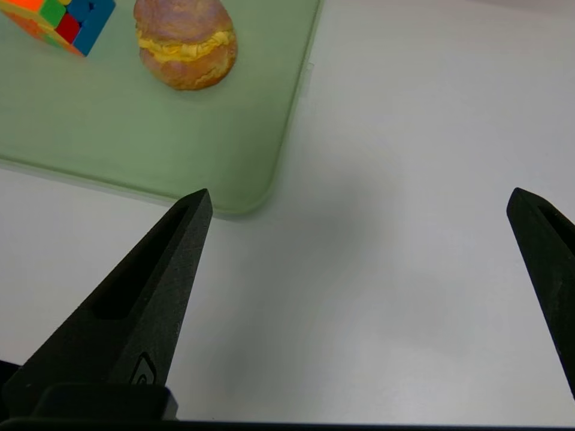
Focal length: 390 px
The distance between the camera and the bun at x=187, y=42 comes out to 279 mm.
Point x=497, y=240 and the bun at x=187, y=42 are 266 mm apart.
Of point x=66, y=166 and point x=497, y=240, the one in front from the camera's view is point x=497, y=240.
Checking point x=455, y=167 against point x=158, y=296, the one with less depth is point x=158, y=296.
